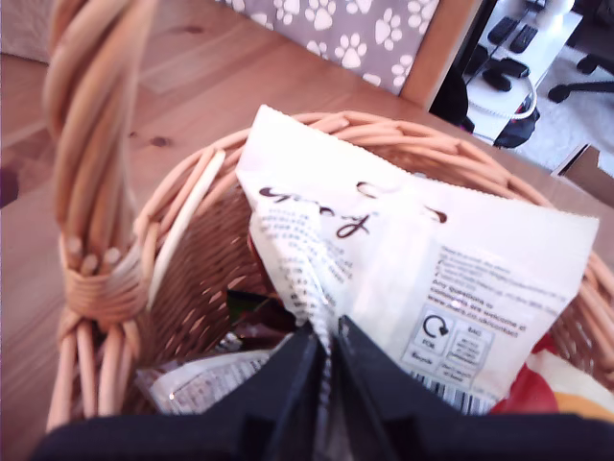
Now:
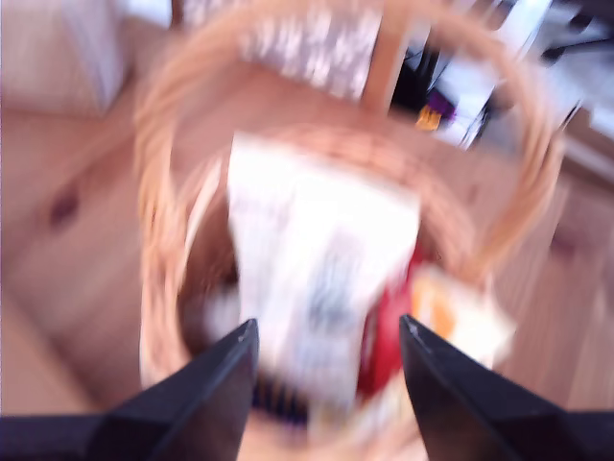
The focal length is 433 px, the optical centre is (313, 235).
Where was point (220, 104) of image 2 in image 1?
[228, 69]
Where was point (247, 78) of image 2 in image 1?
[266, 44]
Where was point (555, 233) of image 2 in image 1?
out of view
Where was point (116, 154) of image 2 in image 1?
hidden
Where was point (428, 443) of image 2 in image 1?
on the gripper
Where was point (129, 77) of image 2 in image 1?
hidden
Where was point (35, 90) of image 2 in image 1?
out of view
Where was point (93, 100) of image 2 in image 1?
hidden
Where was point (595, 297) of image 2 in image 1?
out of view
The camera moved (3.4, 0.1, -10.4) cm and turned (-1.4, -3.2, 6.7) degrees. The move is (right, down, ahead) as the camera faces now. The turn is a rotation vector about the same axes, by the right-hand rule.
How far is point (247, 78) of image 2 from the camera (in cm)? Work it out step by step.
In image 1: (266, 44)
Lens distortion: small
With the camera's turn undone = (266, 44) rotated by (1.4, 3.2, -6.7) degrees = (267, 38)
Shift in y = 38 − 78 = -40 px
Pixels from centre = 38 − 235 = -197 px
Depth = (focal length × move down − pixels from centre × move ahead) ÷ shift = (433 × 0.1 − (-197) × (-10.4)) ÷ (-40) = (43.3 − 2048.8) ÷ (-40) = -2005.5 ÷ (-40) = 50.1 cm
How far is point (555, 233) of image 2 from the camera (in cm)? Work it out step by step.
In image 1: out of view, so can't triangulate
Estimated depth ≈ 39.7 cm
